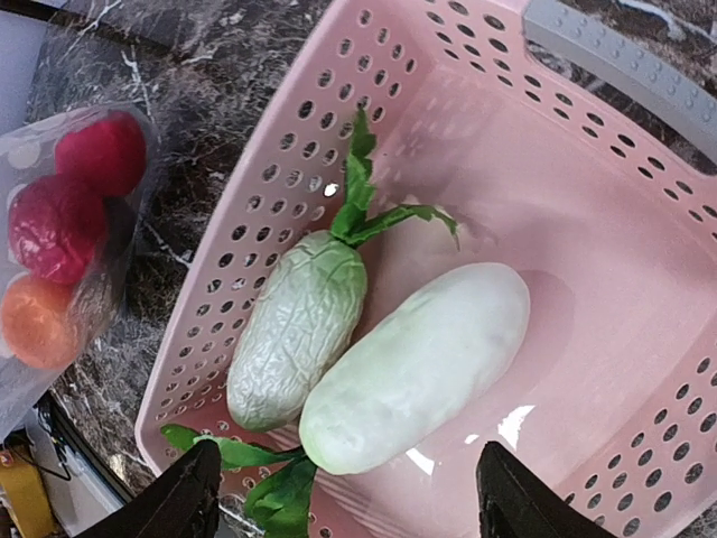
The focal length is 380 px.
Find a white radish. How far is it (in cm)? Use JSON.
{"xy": [452, 341], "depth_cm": 13.8}
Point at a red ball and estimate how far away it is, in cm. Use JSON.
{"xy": [105, 154], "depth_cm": 23.5}
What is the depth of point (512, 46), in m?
0.115
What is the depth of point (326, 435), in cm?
16.1
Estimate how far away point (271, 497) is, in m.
0.186
